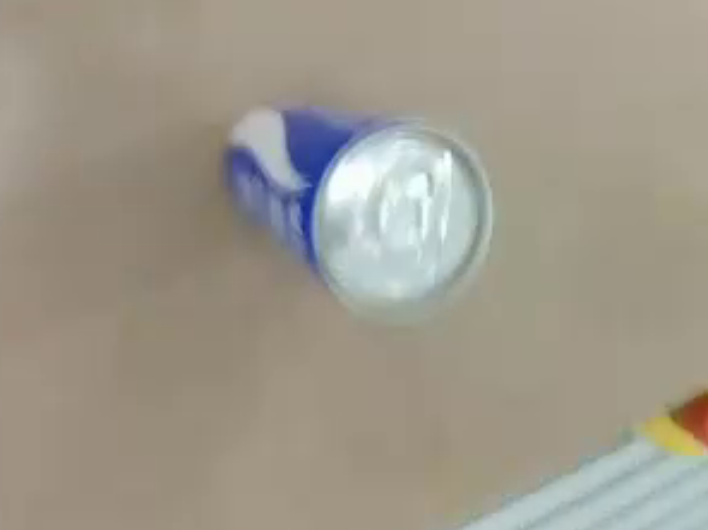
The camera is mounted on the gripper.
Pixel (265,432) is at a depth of 38 centimetres.
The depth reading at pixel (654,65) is 41 centimetres.
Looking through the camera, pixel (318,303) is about 37 centimetres away.
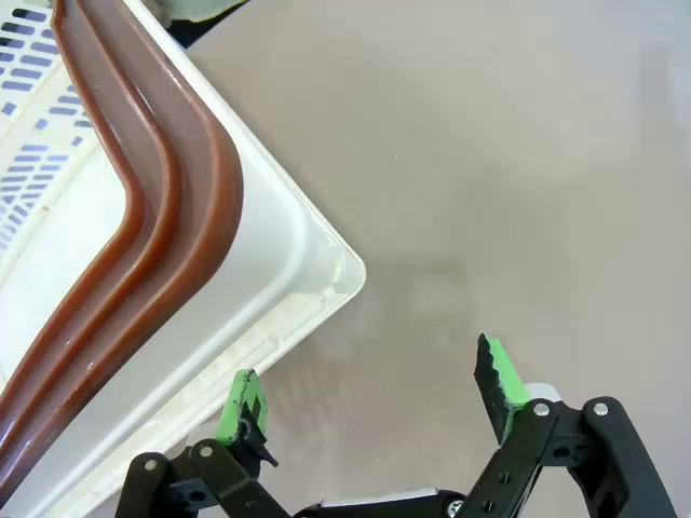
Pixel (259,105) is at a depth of 27 centimetres.
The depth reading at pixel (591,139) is 24 centimetres.
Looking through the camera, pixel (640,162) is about 23 centimetres away.
